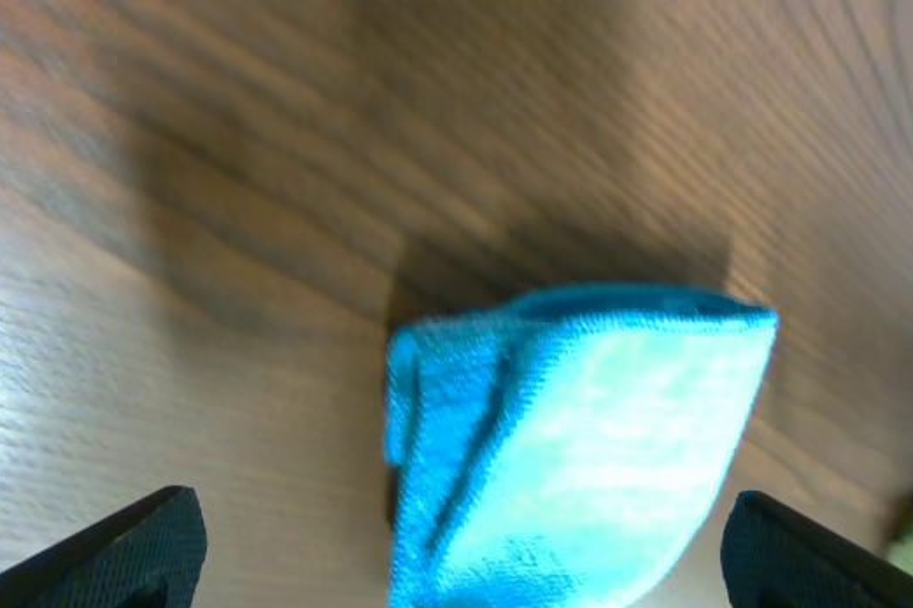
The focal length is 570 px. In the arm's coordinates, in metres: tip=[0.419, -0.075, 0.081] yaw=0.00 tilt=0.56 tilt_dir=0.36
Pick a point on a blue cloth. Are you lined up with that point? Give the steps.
Blue cloth: at (572, 395)
Spot straight below the gripper: (303, 359)
Offset right in the image ≈ 0.065 m
Offset up in the image ≈ -0.008 m
Image right, in the arm's axes = (cos(yaw), sin(yaw)) = (cos(0.00), sin(0.00)) = (1.000, 0.000)
Image up, in the arm's axes = (-sin(yaw), cos(yaw)) = (0.000, 1.000)
Move = offset right · image right + offset up · image up = 0.065 · (1.000, 0.000) + (-0.008) · (0.000, 1.000) = (0.065, -0.008) m
Target = tip + move = (0.419, -0.075) + (0.065, -0.008) = (0.484, -0.083) m
Distance to move = √(0.065² + (-0.008)²) = 0.065 m
Lined up (within 0.02 m)? 0.065 ≥ 0.02, so no
